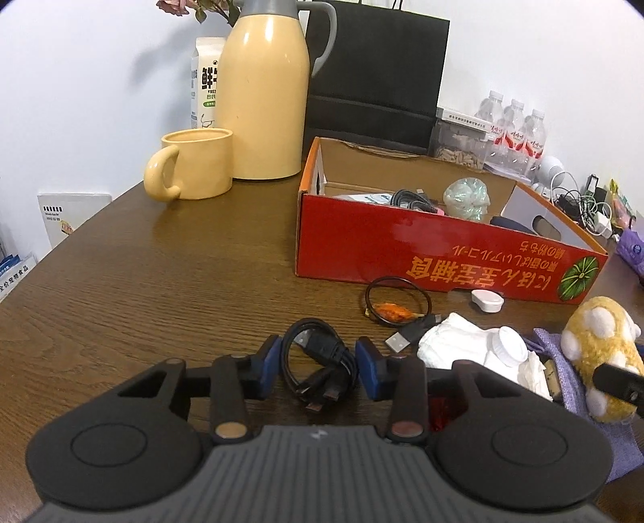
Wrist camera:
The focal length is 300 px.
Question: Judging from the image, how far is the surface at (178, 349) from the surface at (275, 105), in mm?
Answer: The distance is about 338 mm.

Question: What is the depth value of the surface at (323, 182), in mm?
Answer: 385 mm, roughly.

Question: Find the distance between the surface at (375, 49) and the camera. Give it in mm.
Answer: 422 mm.

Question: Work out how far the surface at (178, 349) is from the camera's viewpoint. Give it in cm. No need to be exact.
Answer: Estimated at 17 cm.

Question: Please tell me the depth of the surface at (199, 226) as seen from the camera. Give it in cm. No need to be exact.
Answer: Estimated at 29 cm.

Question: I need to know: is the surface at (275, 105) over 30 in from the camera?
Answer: Nope

